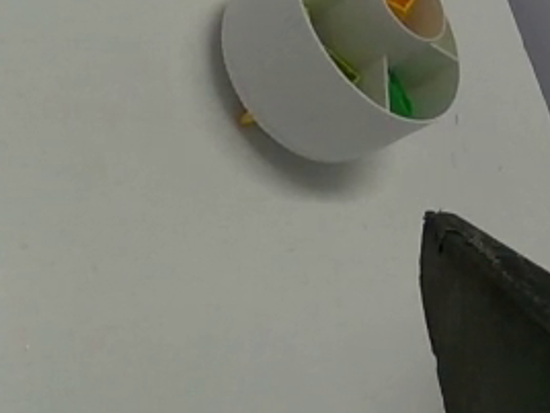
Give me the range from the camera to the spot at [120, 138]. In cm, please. 46.1 cm.
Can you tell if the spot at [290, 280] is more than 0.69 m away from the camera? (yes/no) No
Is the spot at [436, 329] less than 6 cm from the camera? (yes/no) No
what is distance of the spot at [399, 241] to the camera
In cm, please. Roughly 59.2 cm.
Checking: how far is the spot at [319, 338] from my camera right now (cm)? I'd estimate 51.1 cm.
